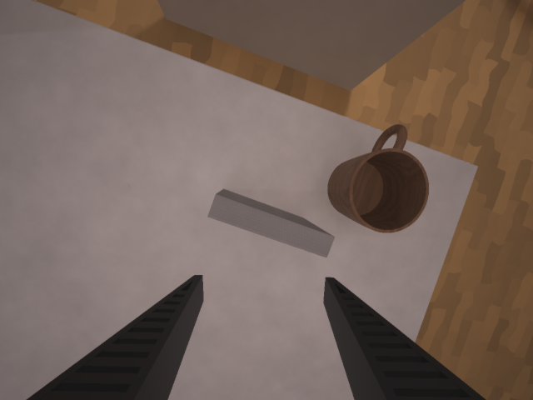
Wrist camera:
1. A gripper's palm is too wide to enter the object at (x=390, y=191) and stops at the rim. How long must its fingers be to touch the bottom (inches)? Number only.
2.8
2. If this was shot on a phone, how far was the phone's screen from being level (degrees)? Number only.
8
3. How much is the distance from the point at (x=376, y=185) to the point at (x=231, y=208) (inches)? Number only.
8.5
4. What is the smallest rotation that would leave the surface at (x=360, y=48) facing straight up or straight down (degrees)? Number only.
90
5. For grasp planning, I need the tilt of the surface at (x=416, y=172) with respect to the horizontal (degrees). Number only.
88
